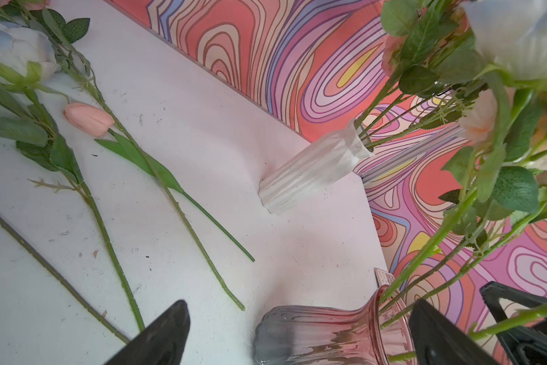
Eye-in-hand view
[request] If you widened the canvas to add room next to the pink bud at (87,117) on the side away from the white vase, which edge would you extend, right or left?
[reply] left
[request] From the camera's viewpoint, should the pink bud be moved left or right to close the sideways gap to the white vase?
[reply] right
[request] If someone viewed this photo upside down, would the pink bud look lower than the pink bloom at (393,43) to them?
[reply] no
